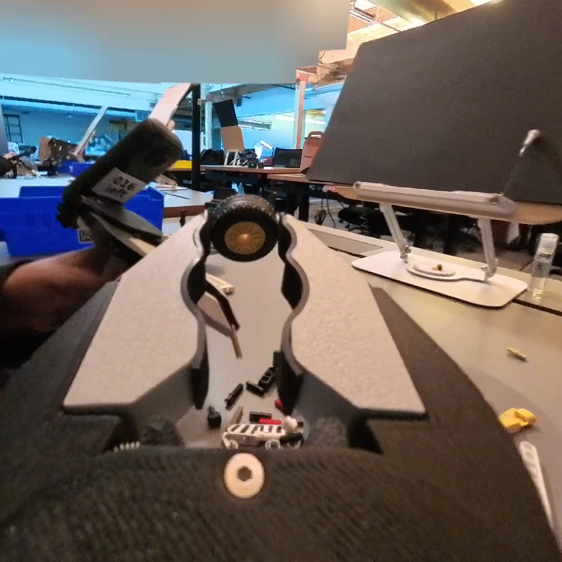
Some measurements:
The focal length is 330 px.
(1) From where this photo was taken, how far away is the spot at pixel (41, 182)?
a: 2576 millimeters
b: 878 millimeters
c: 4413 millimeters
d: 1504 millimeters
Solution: d
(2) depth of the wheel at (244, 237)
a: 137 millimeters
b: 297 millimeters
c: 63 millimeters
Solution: a
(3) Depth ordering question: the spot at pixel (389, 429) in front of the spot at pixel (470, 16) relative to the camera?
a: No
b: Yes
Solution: b
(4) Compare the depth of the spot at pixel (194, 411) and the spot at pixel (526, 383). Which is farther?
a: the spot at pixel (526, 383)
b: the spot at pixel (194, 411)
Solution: a
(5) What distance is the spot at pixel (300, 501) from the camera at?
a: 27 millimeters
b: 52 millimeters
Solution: b
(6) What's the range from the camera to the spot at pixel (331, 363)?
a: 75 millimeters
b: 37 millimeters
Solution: a
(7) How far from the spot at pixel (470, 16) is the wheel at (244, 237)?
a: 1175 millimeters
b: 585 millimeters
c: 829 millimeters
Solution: b
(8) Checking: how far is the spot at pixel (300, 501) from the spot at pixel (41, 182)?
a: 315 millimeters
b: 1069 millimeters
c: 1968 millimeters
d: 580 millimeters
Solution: c
